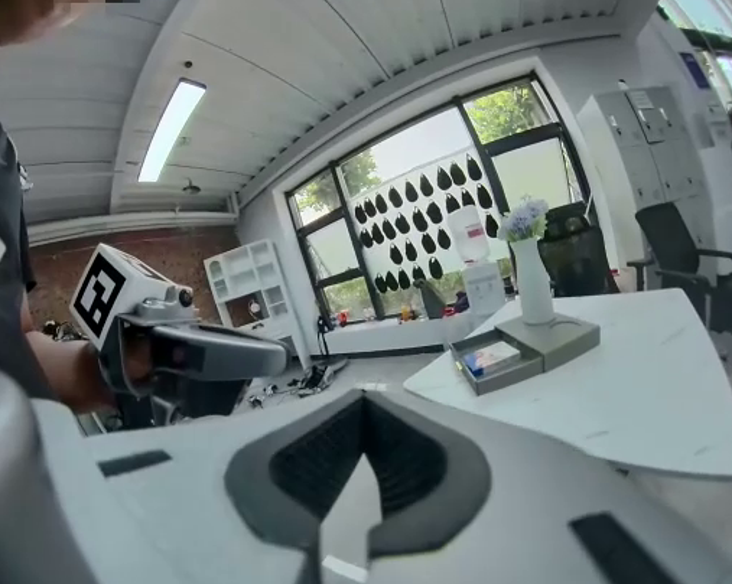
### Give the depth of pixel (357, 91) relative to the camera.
179.0 centimeters, roughly.

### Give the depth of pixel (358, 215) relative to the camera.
271.1 centimeters, roughly.

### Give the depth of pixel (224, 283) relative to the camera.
273.3 centimeters, roughly.

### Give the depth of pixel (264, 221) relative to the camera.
303.3 centimeters, roughly.

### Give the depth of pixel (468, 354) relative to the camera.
58.7 centimeters, roughly.

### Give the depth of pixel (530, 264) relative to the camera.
49.2 centimeters, roughly.

